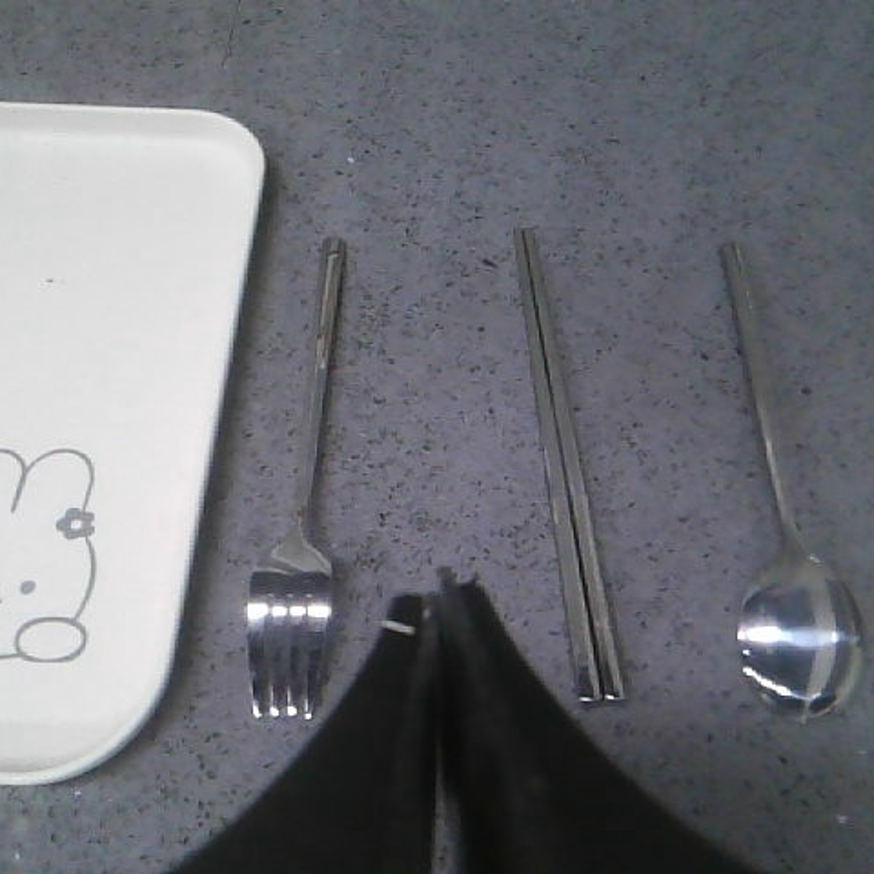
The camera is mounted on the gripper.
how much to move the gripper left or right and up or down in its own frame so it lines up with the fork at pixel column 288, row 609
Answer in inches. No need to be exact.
left 2 inches, down 3 inches

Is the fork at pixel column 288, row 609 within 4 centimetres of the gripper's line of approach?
no

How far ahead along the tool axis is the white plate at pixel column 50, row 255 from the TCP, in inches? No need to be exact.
10 inches

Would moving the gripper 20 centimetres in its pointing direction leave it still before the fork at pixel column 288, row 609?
no

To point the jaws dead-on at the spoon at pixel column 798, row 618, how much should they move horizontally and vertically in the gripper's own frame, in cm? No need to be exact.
right 11 centimetres, down 8 centimetres

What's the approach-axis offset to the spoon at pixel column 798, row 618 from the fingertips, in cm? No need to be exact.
14 centimetres

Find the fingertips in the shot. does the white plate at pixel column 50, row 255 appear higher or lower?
higher

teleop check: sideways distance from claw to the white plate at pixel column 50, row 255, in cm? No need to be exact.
left 15 centimetres

